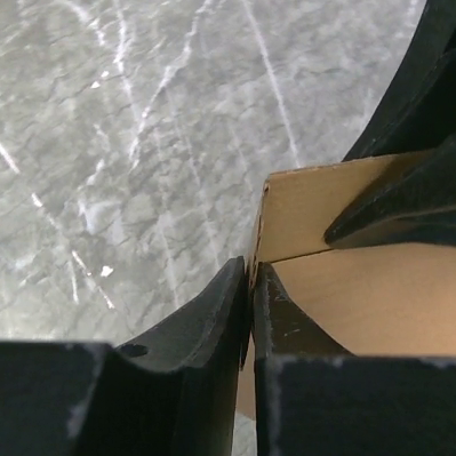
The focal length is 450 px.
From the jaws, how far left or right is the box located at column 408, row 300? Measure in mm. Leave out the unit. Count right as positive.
62
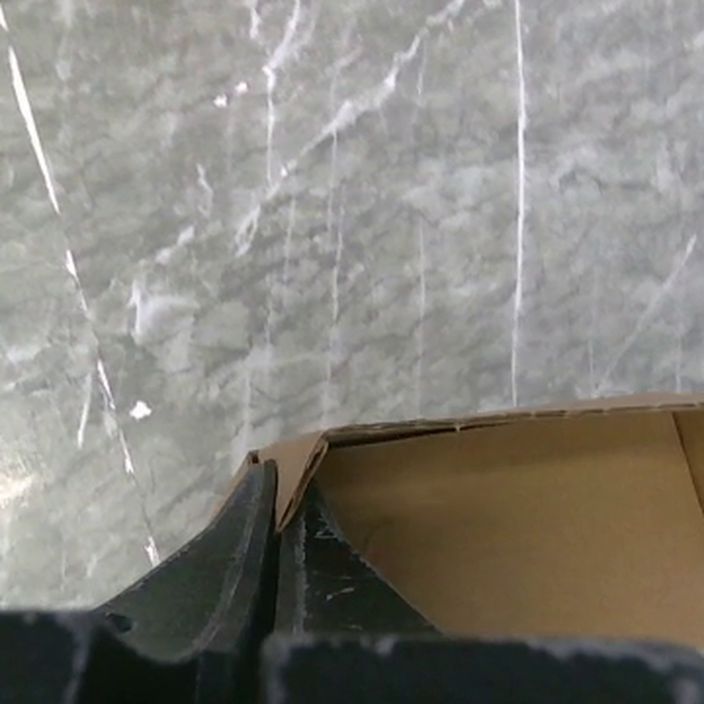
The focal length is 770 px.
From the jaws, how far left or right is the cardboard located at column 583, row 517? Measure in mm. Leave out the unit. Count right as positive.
69
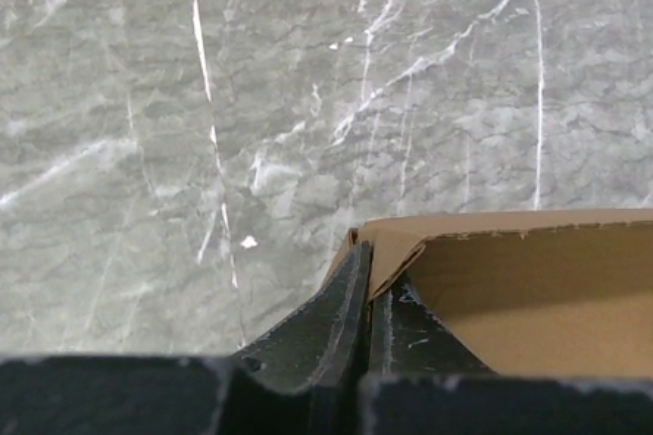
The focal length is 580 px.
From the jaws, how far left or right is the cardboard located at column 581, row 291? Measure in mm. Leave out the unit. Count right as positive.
61
